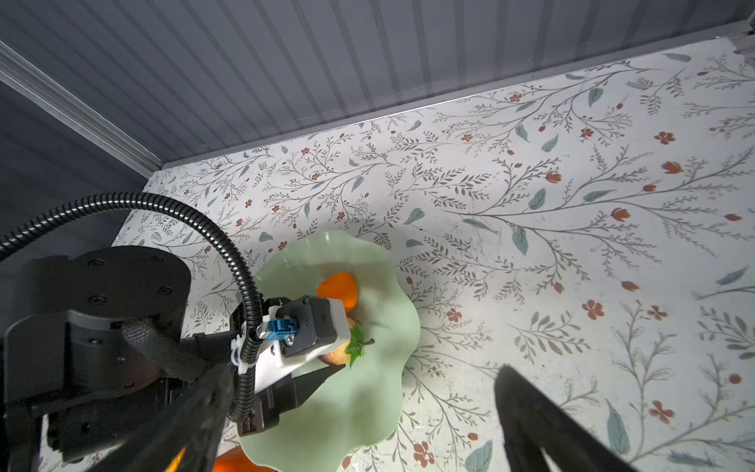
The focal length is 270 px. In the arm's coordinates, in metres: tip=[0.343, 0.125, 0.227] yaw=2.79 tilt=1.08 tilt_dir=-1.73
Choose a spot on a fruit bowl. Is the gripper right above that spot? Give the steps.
Fruit bowl: at (350, 415)
Going straight down, the gripper lands at: (436, 401)
Offset right in the image: about -0.084 m
Offset up in the image: about -0.011 m
Image right, in the arm's axes = (cos(yaw), sin(yaw)) = (cos(2.79), sin(2.79)) = (-0.939, 0.344)
Image up, in the arm's axes = (-sin(yaw), cos(yaw)) = (-0.344, -0.939)
Move = offset right * image right + offset up * image up = -0.084 * (-0.939, 0.344) + (-0.011) * (-0.344, -0.939) = (0.083, -0.019) m
Target = tip + move = (0.343, 0.125) + (0.083, -0.019) = (0.426, 0.106) m
Distance to move = sqrt(0.083^2 + (-0.019)^2) = 0.085 m
Lined up (within 0.02 m)? 0.085 >= 0.02, so no
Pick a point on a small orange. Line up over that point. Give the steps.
Small orange: at (339, 287)
Going straight down, the gripper lands at: (436, 401)
Offset right in the image: about -0.091 m
Offset up in the image: about 0.109 m
Image right, in the arm's axes = (cos(yaw), sin(yaw)) = (cos(2.79), sin(2.79)) = (-0.939, 0.344)
Image up, in the arm's axes = (-sin(yaw), cos(yaw)) = (-0.344, -0.939)
Move = offset right * image right + offset up * image up = -0.091 * (-0.939, 0.344) + 0.109 * (-0.344, -0.939) = (0.048, -0.134) m
Target = tip + move = (0.343, 0.125) + (0.048, -0.134) = (0.391, -0.009) m
Distance to move = sqrt(0.048^2 + (-0.134)^2) = 0.142 m
Lined up already (within 0.02 m)? 0.142 >= 0.02, so no
